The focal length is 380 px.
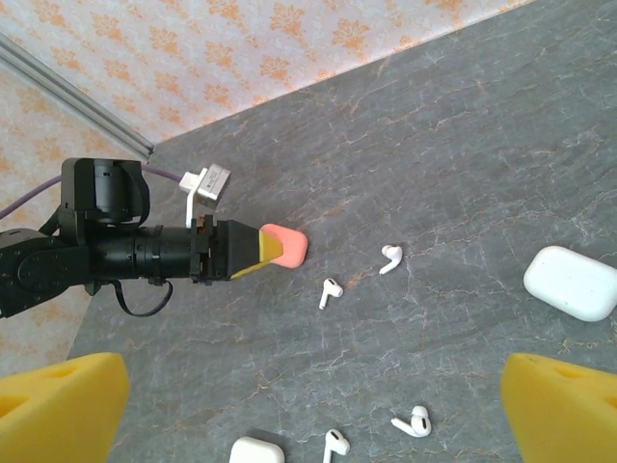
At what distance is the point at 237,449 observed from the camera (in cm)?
36.3

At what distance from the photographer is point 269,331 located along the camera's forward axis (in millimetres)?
432

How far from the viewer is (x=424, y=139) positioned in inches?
17.20

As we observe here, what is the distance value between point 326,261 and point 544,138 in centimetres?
25.2

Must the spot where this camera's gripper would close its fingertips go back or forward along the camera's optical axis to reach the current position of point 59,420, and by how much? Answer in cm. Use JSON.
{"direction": "back", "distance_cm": 2.3}

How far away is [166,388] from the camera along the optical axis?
0.480m

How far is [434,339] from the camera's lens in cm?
33.0

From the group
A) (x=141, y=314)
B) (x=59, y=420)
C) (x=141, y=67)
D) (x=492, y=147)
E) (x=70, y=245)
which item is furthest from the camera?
(x=141, y=67)

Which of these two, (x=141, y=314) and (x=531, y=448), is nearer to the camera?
(x=531, y=448)

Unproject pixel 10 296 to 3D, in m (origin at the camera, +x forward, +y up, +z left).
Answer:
(0.302, -0.055, 0.244)

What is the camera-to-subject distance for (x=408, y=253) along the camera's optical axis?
1.249 feet

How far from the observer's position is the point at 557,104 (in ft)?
1.198

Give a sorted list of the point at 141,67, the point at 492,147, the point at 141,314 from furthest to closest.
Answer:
the point at 141,67 > the point at 141,314 > the point at 492,147

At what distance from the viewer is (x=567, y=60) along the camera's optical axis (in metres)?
0.382

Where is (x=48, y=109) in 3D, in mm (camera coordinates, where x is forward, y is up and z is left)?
(748, 238, 528)

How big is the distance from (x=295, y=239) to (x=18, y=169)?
0.593 metres

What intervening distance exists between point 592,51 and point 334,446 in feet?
1.476

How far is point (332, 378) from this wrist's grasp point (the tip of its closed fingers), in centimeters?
29.4

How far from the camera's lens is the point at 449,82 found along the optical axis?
1.494ft

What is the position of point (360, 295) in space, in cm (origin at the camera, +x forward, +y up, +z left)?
(38.9, -6.9, -4.9)

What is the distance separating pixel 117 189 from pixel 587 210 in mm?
423

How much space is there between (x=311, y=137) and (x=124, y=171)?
269 mm

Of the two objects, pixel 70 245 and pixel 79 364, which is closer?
pixel 79 364

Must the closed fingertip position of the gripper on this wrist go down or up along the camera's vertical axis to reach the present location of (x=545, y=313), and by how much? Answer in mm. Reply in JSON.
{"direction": "down", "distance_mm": 31}

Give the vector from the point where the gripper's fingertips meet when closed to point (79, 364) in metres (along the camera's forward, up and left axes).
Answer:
(-0.011, 0.005, 0.052)

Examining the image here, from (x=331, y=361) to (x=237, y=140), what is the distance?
1.423 ft
